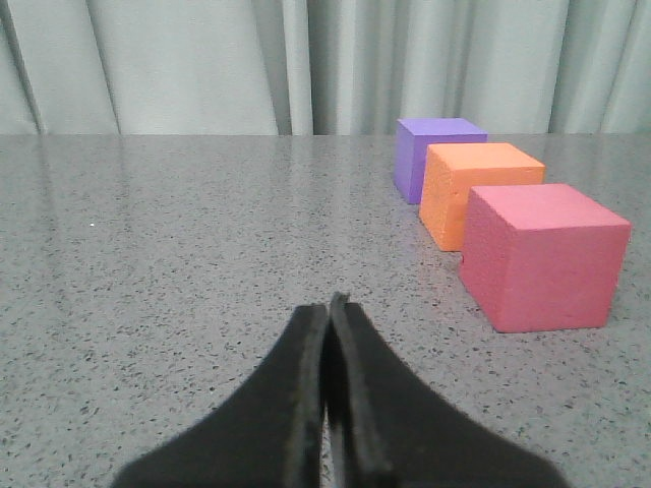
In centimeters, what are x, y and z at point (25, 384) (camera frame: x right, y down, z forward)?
(-13.2, 7.2, 22.1)

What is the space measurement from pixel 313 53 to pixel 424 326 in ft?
1.525

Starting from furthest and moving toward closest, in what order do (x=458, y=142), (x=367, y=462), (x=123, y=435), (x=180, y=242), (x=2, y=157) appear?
(x=2, y=157) > (x=458, y=142) > (x=180, y=242) > (x=123, y=435) > (x=367, y=462)

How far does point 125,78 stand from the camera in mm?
610

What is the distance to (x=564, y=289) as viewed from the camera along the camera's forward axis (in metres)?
0.249

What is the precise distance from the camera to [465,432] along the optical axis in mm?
67

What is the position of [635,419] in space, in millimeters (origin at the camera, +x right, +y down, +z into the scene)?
(126, 81, 205)

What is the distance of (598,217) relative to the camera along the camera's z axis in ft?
0.806

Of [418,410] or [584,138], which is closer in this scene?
[418,410]

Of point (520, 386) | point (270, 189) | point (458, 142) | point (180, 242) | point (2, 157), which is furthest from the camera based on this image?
point (2, 157)

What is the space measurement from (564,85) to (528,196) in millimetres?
459

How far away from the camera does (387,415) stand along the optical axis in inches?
2.79

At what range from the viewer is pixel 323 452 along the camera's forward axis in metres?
0.195

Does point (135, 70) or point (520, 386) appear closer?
point (520, 386)

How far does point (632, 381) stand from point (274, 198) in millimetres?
289

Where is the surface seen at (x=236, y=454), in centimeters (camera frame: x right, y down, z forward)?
(-1.1, 2.9, 6.1)

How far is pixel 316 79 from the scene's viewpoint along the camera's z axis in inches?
25.42

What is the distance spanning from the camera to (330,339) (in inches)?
4.26

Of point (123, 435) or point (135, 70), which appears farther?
point (135, 70)

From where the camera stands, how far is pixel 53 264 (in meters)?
0.321

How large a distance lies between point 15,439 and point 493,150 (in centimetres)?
31.6

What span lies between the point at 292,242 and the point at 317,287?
63 millimetres

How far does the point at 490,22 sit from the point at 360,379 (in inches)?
24.97
